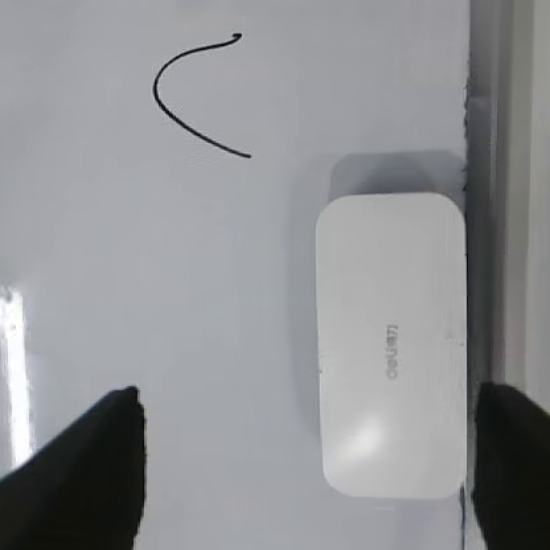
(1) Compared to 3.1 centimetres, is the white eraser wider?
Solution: yes
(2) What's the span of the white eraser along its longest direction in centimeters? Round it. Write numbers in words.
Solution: fourteen centimetres
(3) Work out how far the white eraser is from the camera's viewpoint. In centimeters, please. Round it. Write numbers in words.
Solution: twenty-nine centimetres
